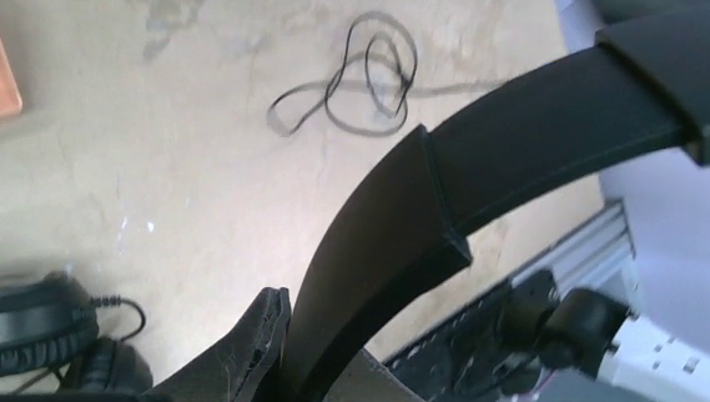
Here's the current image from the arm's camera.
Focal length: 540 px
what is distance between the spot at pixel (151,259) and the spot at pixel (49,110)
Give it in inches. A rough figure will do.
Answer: 6in
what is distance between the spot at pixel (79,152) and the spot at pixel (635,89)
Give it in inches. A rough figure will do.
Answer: 17in
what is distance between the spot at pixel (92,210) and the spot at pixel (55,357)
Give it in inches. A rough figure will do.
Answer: 5in
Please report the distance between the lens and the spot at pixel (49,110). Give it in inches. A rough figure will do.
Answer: 16in
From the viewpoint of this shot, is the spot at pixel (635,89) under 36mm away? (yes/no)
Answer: no
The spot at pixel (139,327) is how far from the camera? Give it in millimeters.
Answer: 440mm
